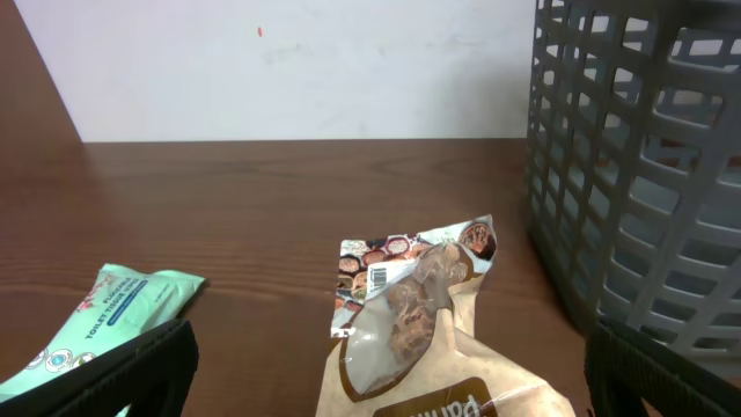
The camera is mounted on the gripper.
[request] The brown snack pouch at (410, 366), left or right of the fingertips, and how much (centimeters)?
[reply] My estimate is 2.3 centimeters right.
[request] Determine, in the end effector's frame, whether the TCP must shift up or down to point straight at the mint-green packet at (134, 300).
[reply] It's down.
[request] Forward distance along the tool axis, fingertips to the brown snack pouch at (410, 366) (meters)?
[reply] Roughly 0.091 meters ahead of the tips.
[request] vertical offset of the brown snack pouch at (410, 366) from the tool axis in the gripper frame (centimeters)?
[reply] Move 11.3 centimeters down.
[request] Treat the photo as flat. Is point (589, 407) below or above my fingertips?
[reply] In the photo, point (589, 407) is below the fingertips.
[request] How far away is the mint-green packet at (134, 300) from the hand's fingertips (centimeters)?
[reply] My estimate: 26.6 centimeters.
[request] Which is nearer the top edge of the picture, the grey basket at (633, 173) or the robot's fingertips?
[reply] The grey basket at (633, 173) is nearer the top of the picture than the robot's fingertips.
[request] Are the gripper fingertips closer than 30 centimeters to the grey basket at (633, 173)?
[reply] yes
